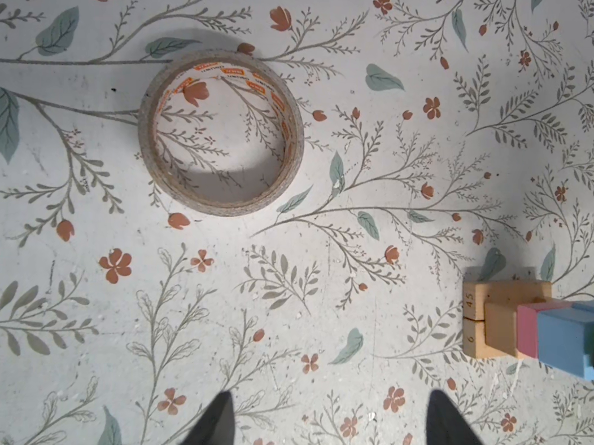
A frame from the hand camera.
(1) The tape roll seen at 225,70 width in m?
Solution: 0.09
